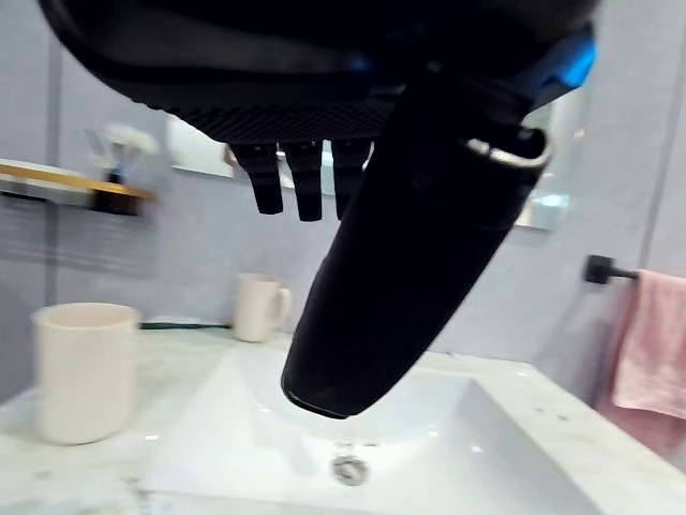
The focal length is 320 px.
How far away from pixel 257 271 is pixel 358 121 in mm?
584

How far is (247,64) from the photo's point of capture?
0.152 ft

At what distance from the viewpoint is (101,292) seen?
23.15 inches

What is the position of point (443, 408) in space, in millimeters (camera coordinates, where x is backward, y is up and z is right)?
(-577, -244, 149)

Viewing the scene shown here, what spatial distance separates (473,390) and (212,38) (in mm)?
635

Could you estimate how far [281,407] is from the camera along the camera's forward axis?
526mm

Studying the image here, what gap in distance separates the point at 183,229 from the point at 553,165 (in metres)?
0.726

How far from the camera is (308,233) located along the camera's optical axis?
0.616 meters

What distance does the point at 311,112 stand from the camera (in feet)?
0.199

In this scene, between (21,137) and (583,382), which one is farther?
(583,382)

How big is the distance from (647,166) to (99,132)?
41.48 inches

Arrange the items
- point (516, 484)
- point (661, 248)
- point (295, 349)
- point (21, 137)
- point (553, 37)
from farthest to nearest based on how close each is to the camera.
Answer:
point (661, 248) > point (21, 137) > point (516, 484) > point (295, 349) > point (553, 37)

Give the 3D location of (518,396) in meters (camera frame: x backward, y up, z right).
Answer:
(-0.580, -0.224, 0.284)

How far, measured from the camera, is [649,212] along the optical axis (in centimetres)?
67.7

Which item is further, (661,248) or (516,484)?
(661,248)

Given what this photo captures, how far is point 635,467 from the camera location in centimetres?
44.5

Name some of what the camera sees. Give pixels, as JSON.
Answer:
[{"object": "handled mug", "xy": [257, 307]}, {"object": "beige cup", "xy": [86, 371]}]

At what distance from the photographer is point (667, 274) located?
0.696 meters
